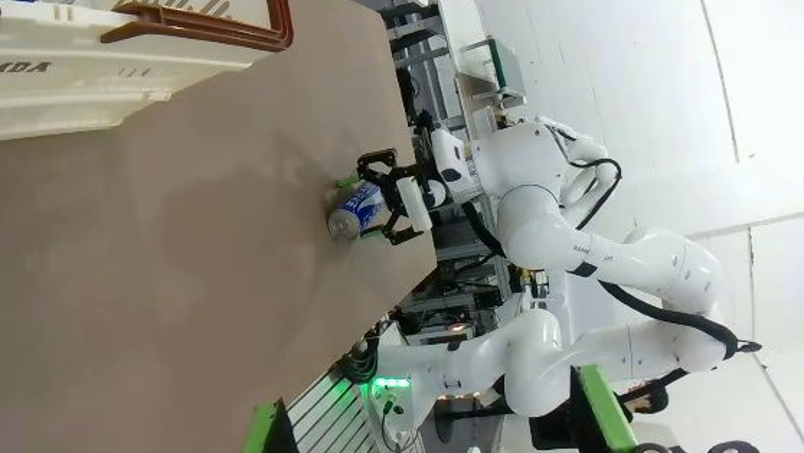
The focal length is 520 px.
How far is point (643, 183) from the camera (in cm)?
427.6
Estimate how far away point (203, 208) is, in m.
0.524
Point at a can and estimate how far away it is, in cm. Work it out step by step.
Position in the image: (355, 215)
Opposite edges: (333, 236), (379, 190)
Size in the image = √((379 - 333)² + (236 - 190)²) = 65 px
True size ≈ 10.1 cm
Distance from the camera = focal length · true size / size in the image = 520 · 10.1 / 65 = 80.8 cm
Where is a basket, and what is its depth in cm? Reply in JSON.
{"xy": [35, 78], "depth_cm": 22.7}
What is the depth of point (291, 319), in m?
0.644
